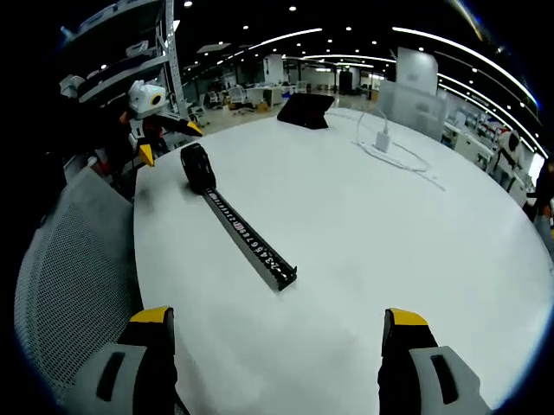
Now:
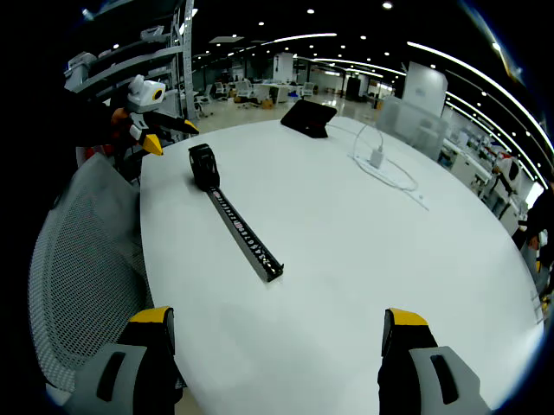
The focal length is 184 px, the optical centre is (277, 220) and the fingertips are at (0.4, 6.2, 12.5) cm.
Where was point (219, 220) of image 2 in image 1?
[217, 223]
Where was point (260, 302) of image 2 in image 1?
[271, 312]
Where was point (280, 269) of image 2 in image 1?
[293, 273]
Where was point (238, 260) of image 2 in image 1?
[242, 266]
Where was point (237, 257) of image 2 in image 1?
[240, 262]
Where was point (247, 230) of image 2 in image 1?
[249, 231]
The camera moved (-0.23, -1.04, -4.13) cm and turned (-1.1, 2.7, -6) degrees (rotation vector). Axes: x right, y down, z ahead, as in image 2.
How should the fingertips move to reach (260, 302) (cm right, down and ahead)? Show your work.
In image 1: (271, 312)
Lens distortion: small
Without the rotation = (271, 312) rotated by (1.1, -2.7, 6) degrees = (253, 306)
Disparity in x = 253 - 260 = -7 px, too small to triangulate
Depth ≈ 20.6 cm
Right of the camera ≈ -2.1 cm
Down from the camera ≈ 9.9 cm
Offset = (right, down, depth) - fingertips = (-2.1, 9.9, 20.6) - (0.4, 6.2, 12.5) = (-2.5, 3.7, 8.1) cm
Would closing now pinch that exact spot? no
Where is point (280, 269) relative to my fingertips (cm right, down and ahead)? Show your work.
In image 1: (293, 273)
Lens distortion: small
Without the rotation = (293, 273) rotated by (1.1, -2.7, 6) degrees = (279, 270)
Disparity in x = 279 - 280 = -1 px, too small to triangulate
Depth ≈ 22.9 cm
Right of the camera ≈ 0.3 cm
Down from the camera ≈ 6.3 cm
Offset = (right, down, depth) - fingertips = (0.3, 6.3, 22.9) - (0.4, 6.2, 12.5) = (-0.1, 0.1, 10.4) cm
Would closing now pinch that exact spot? no
